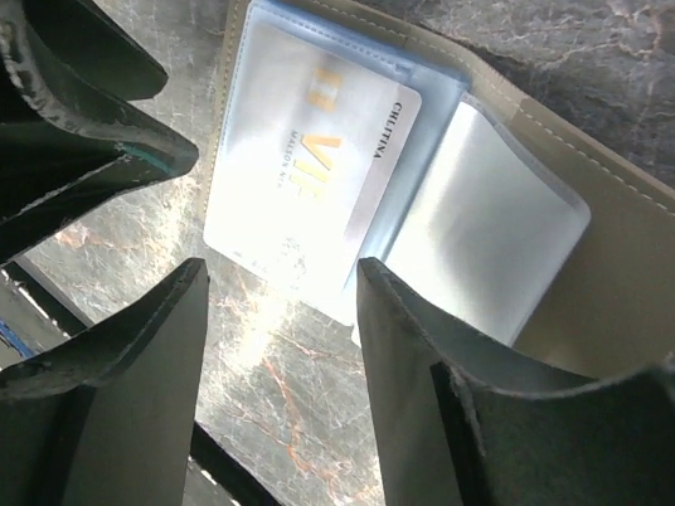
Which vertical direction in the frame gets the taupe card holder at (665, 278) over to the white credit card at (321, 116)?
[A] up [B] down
A

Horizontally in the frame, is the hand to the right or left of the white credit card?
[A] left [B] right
A

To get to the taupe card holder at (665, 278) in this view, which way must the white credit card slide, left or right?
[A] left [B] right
B

